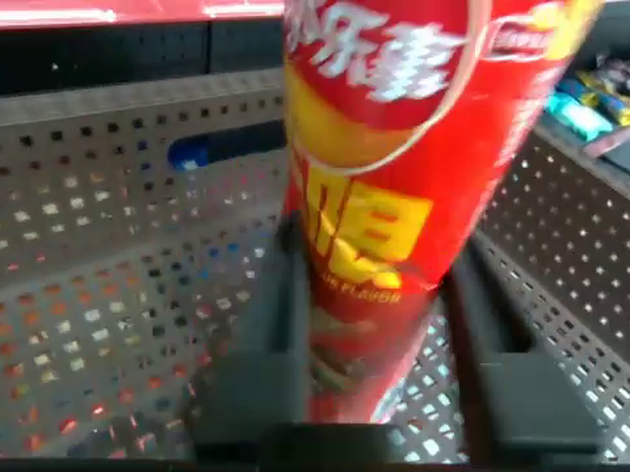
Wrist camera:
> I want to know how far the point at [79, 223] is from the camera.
Estimated at 20.4 cm.
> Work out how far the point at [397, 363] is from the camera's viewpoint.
It's about 11.5 cm away.
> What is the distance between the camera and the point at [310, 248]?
Maybe 9.7 cm.
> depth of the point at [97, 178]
Looks like 20.0 cm.
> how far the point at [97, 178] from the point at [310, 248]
Best guess: 14.4 cm.
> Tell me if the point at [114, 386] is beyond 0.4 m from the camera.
nope
